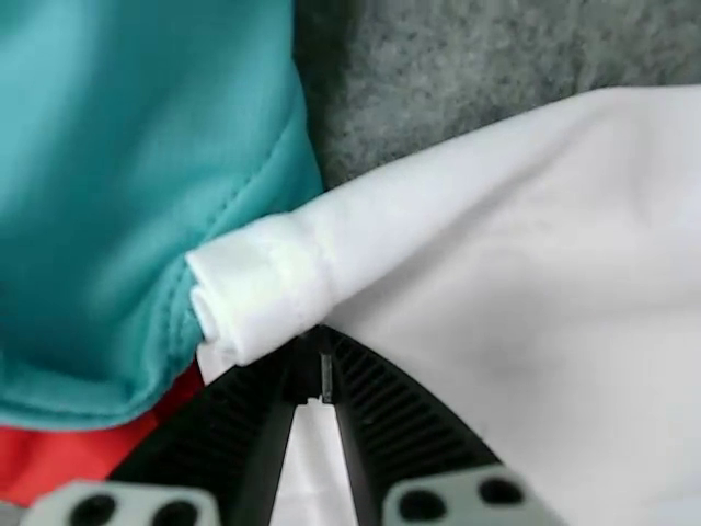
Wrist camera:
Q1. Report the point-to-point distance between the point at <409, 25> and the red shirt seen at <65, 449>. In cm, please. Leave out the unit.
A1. 11.7

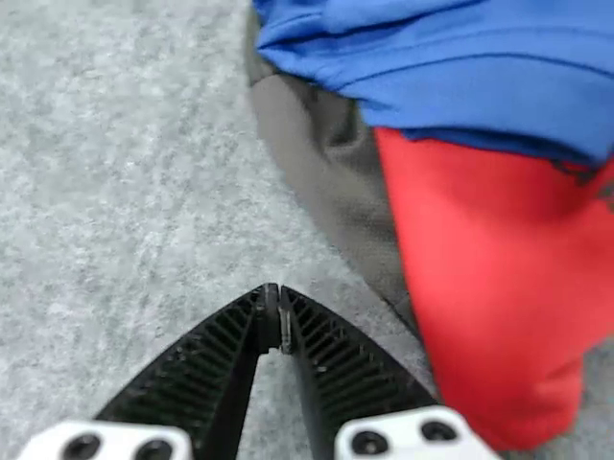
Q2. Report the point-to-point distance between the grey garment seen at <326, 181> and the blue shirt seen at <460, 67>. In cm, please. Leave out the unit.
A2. 5.3

